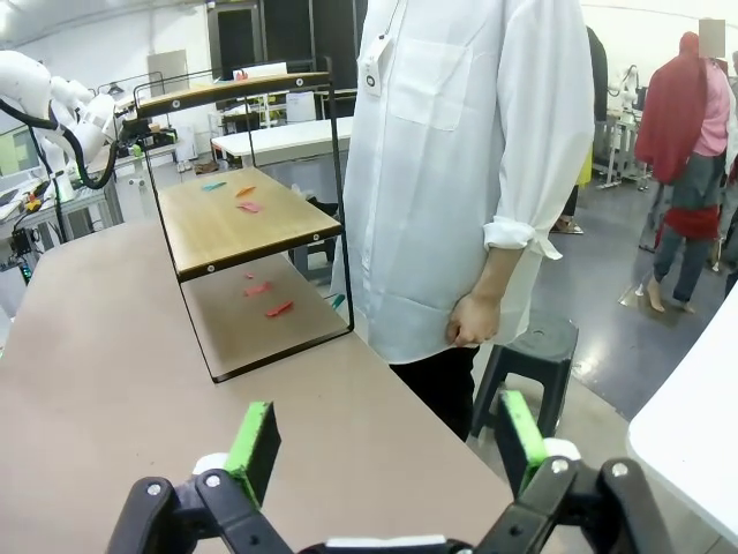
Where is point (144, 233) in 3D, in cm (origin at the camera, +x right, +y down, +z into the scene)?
(-58.3, -14.1, 96.9)

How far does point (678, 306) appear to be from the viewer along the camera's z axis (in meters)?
1.846

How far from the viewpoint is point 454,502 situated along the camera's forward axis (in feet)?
1.132

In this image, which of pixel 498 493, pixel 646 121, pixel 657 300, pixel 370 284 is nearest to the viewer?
pixel 498 493

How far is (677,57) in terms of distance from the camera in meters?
1.361

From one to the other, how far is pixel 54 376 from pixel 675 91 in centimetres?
233.4

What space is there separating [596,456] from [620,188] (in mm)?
3401

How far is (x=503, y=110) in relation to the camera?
0.537 meters

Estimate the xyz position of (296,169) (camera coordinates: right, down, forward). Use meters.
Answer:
(-0.515, -0.856, 2.884)

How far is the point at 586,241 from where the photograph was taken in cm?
260.5

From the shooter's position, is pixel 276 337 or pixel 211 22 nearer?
pixel 276 337

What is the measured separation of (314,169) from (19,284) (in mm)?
2181

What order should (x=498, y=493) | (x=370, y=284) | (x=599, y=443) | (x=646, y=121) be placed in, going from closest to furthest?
(x=498, y=493) → (x=370, y=284) → (x=599, y=443) → (x=646, y=121)

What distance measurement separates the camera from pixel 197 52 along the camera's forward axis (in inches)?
203.06

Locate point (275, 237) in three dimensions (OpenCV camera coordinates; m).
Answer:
(-0.111, -0.060, 0.482)

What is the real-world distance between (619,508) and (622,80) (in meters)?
4.687

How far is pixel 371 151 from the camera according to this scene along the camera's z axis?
707 millimetres

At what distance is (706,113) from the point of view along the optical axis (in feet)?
4.339

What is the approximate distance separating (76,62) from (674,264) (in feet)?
23.089

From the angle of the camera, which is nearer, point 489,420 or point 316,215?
point 316,215

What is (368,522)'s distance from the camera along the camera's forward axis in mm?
333

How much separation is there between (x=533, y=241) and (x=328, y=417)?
0.410 meters
